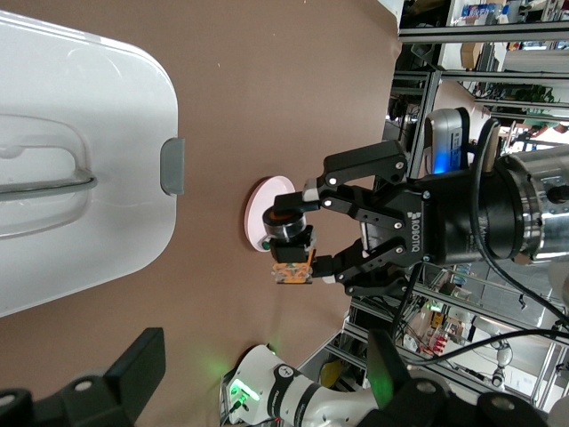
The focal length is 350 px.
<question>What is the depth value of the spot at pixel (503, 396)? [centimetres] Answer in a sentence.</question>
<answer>The camera is separated from the spot at pixel (503, 396) by 9.8 centimetres.</answer>
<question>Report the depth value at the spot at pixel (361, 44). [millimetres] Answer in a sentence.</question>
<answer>From where the picture was taken, the spot at pixel (361, 44) is about 991 millimetres away.</answer>
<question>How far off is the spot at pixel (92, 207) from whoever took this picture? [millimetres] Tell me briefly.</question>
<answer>The spot at pixel (92, 207) sits 328 millimetres from the camera.</answer>
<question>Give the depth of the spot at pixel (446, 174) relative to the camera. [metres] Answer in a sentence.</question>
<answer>The camera is separated from the spot at pixel (446, 174) by 0.279 metres.</answer>
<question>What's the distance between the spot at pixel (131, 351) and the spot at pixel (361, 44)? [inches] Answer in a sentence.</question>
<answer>The spot at pixel (361, 44) lies at a distance from the spot at pixel (131, 351) of about 41.7 inches.</answer>
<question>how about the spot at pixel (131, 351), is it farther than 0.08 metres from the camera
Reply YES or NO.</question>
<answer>YES</answer>
